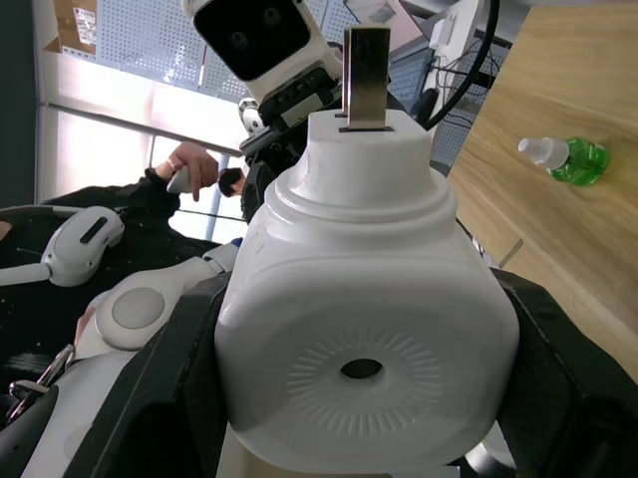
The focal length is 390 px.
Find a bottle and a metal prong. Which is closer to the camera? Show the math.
Bottle: pixel (576, 161), depth ~ 39.4 cm
Metal prong: pixel (369, 45), depth ~ 6.5 cm
Comparison: 6.5 < 39.4
Closer: metal prong
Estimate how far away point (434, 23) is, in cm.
93.7
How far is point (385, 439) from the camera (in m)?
0.082
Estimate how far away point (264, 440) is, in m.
0.081
